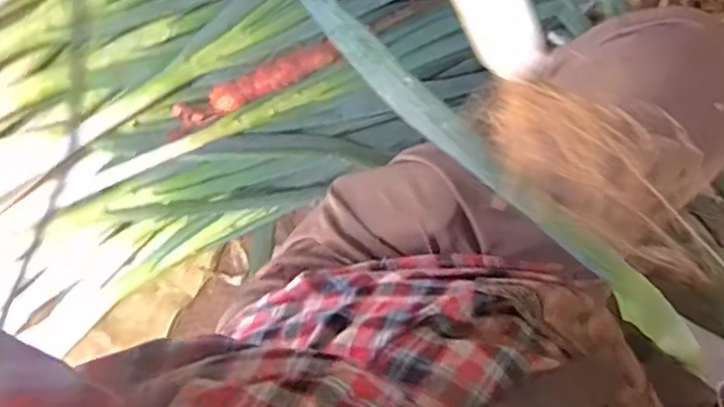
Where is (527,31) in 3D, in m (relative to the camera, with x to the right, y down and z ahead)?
(0.070, -0.073, 0.254)

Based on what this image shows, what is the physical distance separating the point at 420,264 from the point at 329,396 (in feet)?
0.63

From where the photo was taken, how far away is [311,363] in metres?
0.27

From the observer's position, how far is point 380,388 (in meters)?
0.26

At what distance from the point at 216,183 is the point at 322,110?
0.16 m

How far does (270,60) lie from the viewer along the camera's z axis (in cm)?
74.3

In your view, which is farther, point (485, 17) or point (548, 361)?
point (548, 361)

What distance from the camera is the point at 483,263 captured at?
41.8 cm

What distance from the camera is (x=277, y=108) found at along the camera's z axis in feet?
2.48

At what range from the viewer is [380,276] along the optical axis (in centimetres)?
41.8

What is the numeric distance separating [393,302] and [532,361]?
87 mm

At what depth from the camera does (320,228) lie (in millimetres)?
480

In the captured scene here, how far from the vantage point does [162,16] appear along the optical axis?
0.72m

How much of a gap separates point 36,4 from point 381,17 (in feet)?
1.17

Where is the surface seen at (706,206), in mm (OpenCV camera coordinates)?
(357, 4, 613)

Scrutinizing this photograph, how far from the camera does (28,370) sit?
18.9 centimetres

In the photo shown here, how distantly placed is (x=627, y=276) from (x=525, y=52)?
16.7cm

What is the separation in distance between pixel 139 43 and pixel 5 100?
0.15 metres

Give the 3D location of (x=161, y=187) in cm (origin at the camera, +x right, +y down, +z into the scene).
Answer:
(-22.9, -2.3, 78.6)
